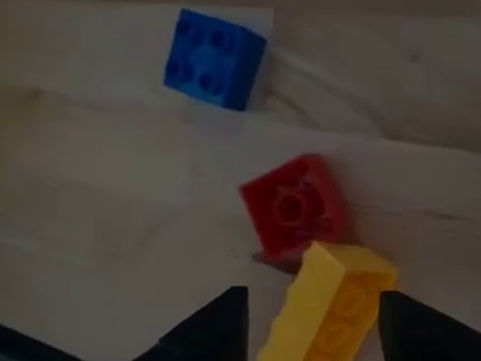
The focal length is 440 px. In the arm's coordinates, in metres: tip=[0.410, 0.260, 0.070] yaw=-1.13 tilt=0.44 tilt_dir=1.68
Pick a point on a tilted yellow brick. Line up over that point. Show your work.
Tilted yellow brick: pixel (320, 325)
Going straight down, the gripper lands at: (379, 238)
Offset right in the image ≈ -0.013 m
Offset up in the image ≈ -0.025 m
Image right, in the arm's axes = (cos(yaw), sin(yaw)) = (cos(-1.13), sin(-1.13)) = (0.427, -0.904)
Image up, in the arm's axes = (-sin(yaw), cos(yaw)) = (0.904, 0.427)
Move = offset right × image right + offset up × image up = -0.013 × (0.427, -0.904) + (-0.025) × (0.904, 0.427) = (-0.028, 0.001) m
Target = tip + move = (0.410, 0.260) + (-0.028, 0.001) = (0.382, 0.261) m
Length of the move = √((-0.028)² + 0.001²) = 0.028 m
Already lined up (within 0.02 m)? 0.028 ≥ 0.02, so no
